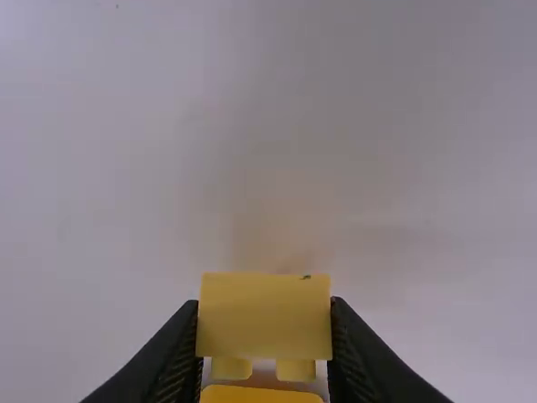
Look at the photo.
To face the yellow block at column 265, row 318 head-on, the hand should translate 0.000 m right and 0.007 m up.
